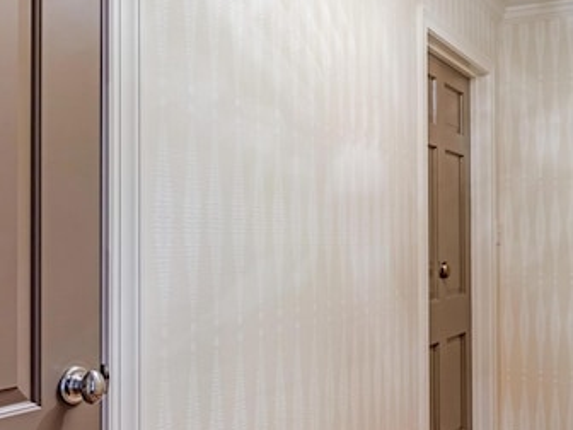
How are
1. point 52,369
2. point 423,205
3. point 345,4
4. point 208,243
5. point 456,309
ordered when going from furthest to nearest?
point 456,309 → point 423,205 → point 345,4 → point 208,243 → point 52,369

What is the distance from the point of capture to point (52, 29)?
4.67 feet

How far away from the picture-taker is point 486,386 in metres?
3.93

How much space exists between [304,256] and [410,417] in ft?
3.51

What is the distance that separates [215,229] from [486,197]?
2.50 m

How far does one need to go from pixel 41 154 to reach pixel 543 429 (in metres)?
3.53

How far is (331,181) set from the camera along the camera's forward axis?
237 centimetres

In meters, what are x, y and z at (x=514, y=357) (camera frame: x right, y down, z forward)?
(1.30, 0.81, 4.18)

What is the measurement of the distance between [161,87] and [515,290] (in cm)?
306

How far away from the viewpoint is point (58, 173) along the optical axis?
1.42 m

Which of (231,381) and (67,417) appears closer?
(67,417)

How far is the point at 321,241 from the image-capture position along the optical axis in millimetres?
2301

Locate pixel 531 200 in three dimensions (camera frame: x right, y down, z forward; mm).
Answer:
(1381, -82, 4160)

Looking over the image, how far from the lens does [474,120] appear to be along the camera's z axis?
13.1ft

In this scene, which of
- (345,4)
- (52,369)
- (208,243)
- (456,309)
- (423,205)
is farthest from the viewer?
(456,309)

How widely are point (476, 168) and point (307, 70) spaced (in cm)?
198

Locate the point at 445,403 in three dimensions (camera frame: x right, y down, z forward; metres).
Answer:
(0.77, 0.91, 3.56)

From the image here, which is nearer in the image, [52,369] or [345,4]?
[52,369]

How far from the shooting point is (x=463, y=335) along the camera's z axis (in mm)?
3807

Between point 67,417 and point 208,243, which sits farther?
point 208,243

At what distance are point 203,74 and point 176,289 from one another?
19.8 inches

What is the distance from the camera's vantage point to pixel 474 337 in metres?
3.92

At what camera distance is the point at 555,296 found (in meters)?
4.07
